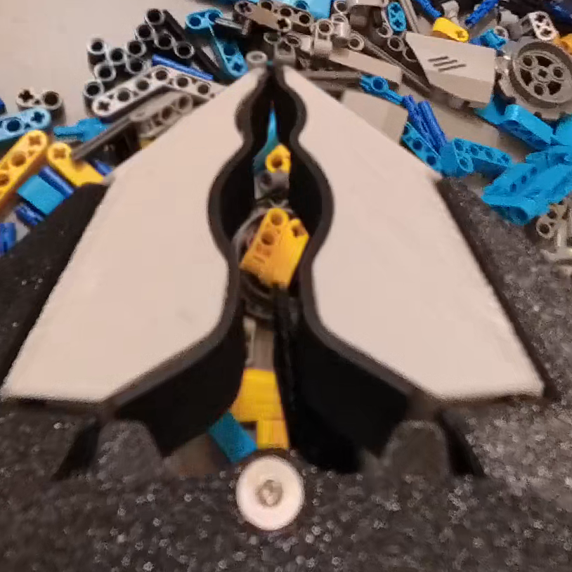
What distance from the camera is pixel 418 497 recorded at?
5.8 cm

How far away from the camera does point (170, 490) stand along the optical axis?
5.9 centimetres

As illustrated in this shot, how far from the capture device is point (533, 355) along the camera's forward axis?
0.073 metres

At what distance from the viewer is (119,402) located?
0.226 ft
